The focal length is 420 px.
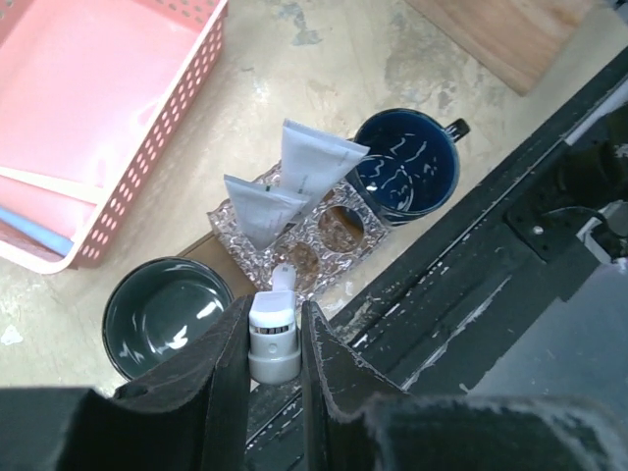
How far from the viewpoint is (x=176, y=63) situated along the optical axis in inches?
17.14

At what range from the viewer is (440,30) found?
0.500 meters

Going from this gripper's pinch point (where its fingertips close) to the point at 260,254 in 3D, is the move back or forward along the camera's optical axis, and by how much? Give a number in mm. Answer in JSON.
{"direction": "forward", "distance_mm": 161}

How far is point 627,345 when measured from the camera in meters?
0.457

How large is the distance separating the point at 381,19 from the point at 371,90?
0.304 feet

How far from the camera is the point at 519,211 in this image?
0.464 metres

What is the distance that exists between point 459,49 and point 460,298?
0.290 metres

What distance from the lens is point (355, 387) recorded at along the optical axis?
75 mm

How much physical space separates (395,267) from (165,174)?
0.251 metres

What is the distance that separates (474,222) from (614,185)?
128 mm

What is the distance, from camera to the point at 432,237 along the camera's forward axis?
0.451m

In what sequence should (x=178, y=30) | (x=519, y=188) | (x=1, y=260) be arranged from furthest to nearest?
(x=519, y=188), (x=178, y=30), (x=1, y=260)

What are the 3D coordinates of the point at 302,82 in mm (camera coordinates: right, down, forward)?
(-13, -165, 458)

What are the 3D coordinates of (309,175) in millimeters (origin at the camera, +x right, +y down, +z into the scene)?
(-3, -38, 270)

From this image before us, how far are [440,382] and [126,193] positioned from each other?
1.131 feet

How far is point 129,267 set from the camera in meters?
0.393

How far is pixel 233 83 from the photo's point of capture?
445 millimetres

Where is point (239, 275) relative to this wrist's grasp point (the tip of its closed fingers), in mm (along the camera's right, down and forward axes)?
(-55, 11, 233)

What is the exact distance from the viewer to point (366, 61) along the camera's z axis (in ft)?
1.564

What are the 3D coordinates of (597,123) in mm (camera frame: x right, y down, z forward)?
(338, -134, 513)

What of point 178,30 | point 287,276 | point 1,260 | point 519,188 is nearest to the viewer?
point 287,276

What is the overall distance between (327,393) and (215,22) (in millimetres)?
380

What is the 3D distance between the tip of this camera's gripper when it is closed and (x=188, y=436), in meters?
0.092

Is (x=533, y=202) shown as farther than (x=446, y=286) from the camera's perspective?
Yes

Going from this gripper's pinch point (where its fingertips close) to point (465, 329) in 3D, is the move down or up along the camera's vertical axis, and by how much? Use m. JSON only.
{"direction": "down", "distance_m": 0.069}

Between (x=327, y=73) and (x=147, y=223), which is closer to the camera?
(x=147, y=223)

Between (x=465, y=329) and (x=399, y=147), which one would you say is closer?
(x=399, y=147)
